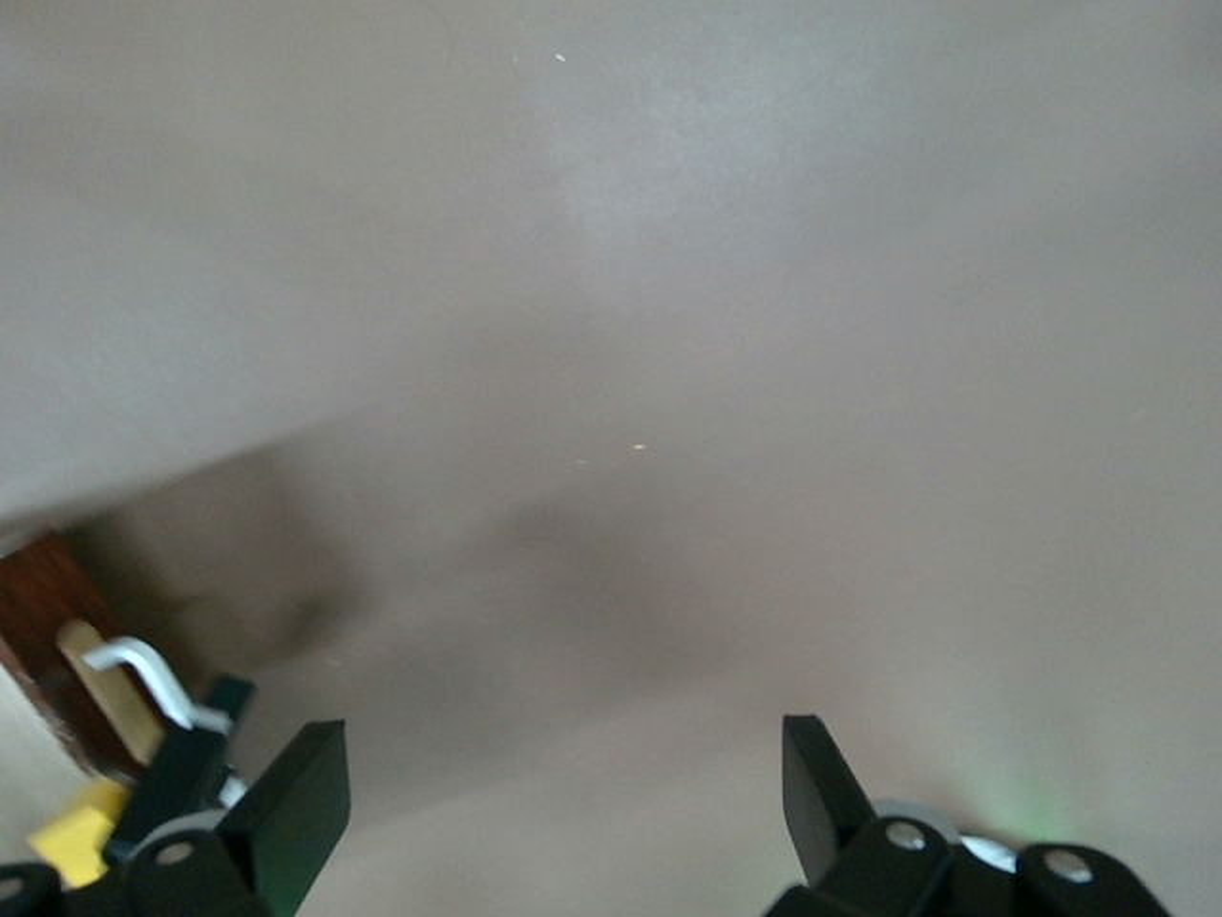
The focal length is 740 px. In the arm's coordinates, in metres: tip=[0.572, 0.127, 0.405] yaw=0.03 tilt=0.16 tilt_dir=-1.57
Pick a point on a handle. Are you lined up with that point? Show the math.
Handle: pixel (144, 669)
Spot straight below the gripper: (597, 391)
Gap right in the picture ≈ -0.280 m
Gap up in the picture ≈ -0.141 m
Picture right, in the arm's axes = (cos(yaw), sin(yaw)) = (cos(0.03), sin(0.03)) = (1.000, 0.030)
Picture up, in the arm's axes = (-sin(yaw), cos(yaw)) = (-0.030, 1.000)
Move = gap right × picture right + gap up × picture up = -0.280 × (1.000, 0.030) + (-0.141) × (-0.030, 1.000) = (-0.276, -0.149) m
Goal = tip + move = (0.572, 0.127) + (-0.276, -0.149) = (0.296, -0.022) m
Distance to move = √((-0.276)² + (-0.149)²) = 0.314 m
Lined up (within 0.02 m)? 0.314 ≥ 0.02, so no
